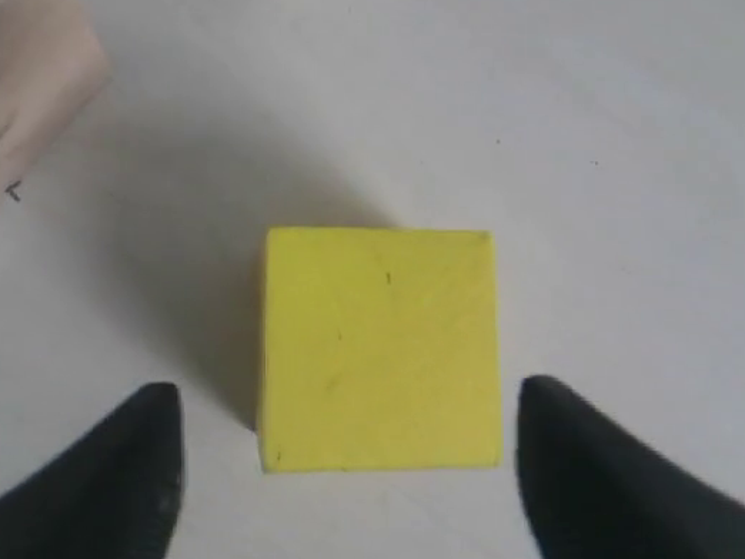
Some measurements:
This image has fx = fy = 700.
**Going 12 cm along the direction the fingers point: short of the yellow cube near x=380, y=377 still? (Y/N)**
N.

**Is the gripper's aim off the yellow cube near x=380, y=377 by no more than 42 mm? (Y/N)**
Y.

